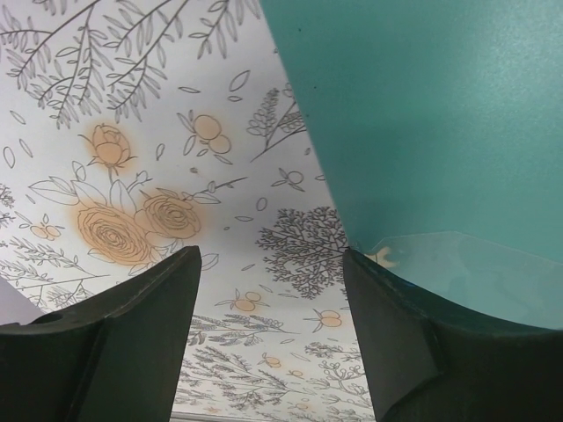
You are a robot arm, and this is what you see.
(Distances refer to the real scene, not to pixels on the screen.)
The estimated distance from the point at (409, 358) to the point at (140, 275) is 0.079m.
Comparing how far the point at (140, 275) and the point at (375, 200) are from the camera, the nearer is the point at (140, 275).
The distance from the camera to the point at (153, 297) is 0.095m.
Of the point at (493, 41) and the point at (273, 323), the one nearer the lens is the point at (493, 41).
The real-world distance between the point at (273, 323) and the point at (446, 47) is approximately 0.158m.
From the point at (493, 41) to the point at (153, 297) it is 0.113m.
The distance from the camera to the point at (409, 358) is 0.079m.
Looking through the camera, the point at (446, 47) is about 0.092m away.
